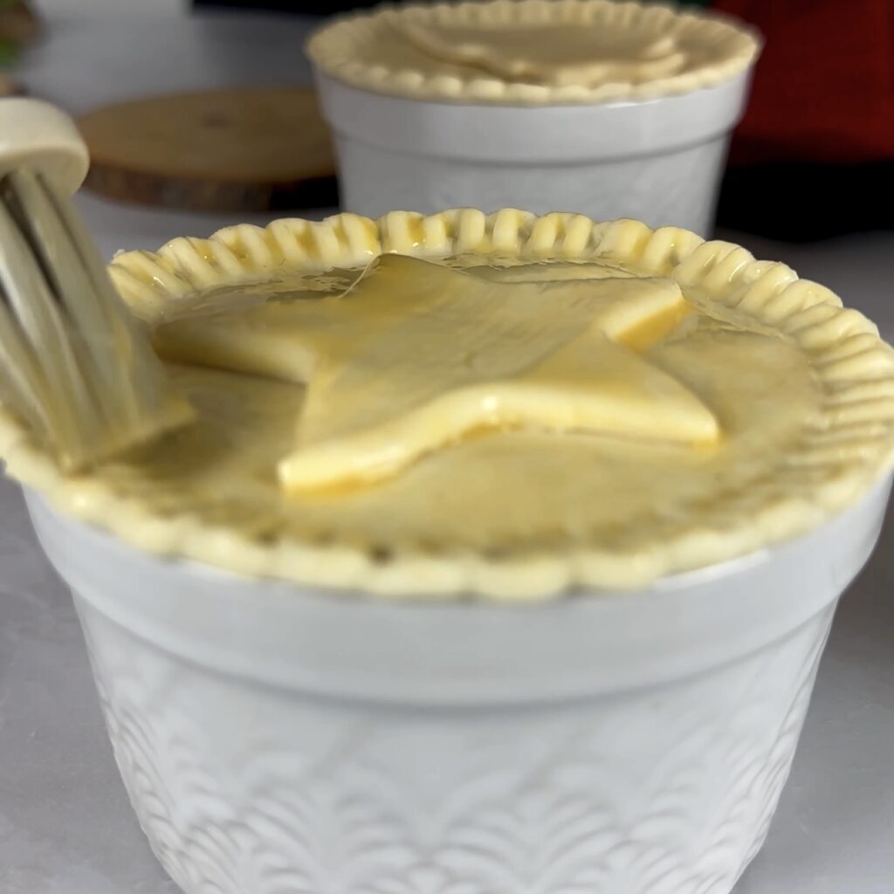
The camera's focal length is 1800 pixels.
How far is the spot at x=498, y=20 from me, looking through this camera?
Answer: 48.2 cm from the camera.
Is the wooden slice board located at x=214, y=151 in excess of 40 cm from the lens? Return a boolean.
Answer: true
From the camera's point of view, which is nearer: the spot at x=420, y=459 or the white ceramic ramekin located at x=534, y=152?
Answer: Looks like the spot at x=420, y=459.
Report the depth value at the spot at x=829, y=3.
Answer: I'd estimate 50.2 cm.
